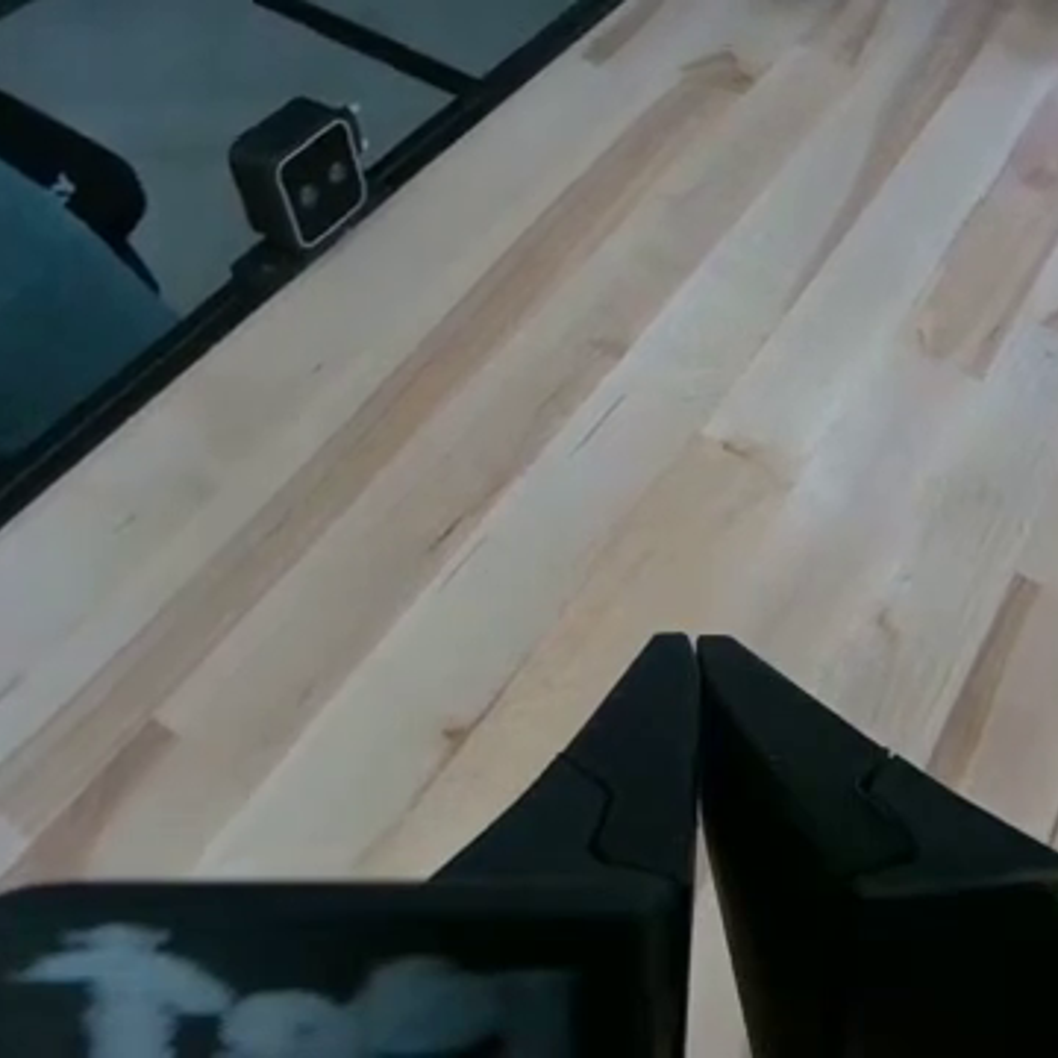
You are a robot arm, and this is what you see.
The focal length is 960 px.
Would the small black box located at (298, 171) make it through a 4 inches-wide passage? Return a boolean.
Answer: True
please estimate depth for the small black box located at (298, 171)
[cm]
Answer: Around 38.4 centimetres.
